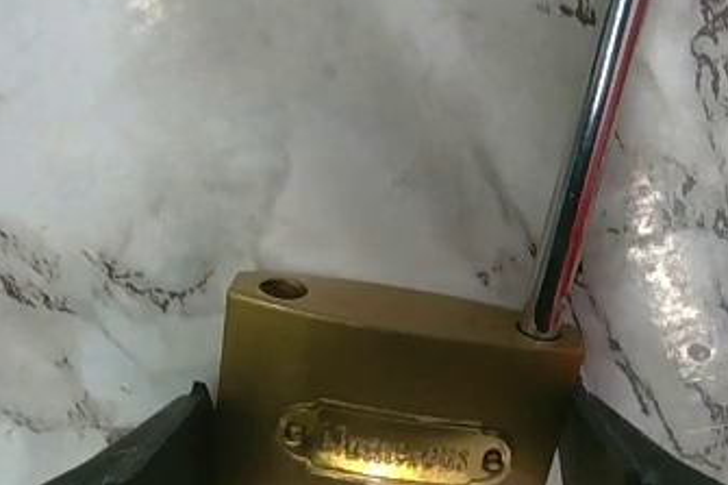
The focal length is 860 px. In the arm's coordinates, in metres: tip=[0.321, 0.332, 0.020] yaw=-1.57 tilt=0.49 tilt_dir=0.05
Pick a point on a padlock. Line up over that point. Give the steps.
Padlock: at (394, 416)
Spot straight below the gripper: (385, 413)
Error right in the picture ≈ 0.003 m
Error up in the picture ≈ 0.006 m
Picture right, in the arm's axes = (cos(yaw), sin(yaw)) = (cos(-1.57), sin(-1.57)) = (0.001, -1.000)
Picture up, in the arm's axes = (-sin(yaw), cos(yaw)) = (1.000, 0.001)
Move = error right × picture right + error up × picture up = 0.003 × (0.001, -1.000) + 0.006 × (1.000, 0.001) = (0.006, -0.003) m
Target = tip + move = (0.321, 0.332) + (0.006, -0.003) = (0.327, 0.329) m
Distance to move = √(0.006² + (-0.003)²) = 0.007 m
Lined up before moving (within 0.02 m)? 0.007 < 0.02, so yes
